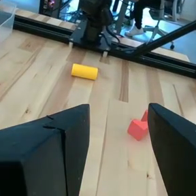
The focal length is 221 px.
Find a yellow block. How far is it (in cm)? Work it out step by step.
Pixel: (85, 71)
Endpoints: (72, 69), (97, 74)
Apparent span = sqrt((97 - 72)**2 + (74 - 69)**2) = 25 px
Physical span ~ 6.1 cm
Distance from the camera = focal length * physical span / apparent span = 221 * 6.1 / 25 = 53.9 cm
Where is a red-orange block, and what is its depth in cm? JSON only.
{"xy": [137, 129], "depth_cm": 40.1}
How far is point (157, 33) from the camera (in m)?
3.489
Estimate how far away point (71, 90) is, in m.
0.484
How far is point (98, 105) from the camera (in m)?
0.465
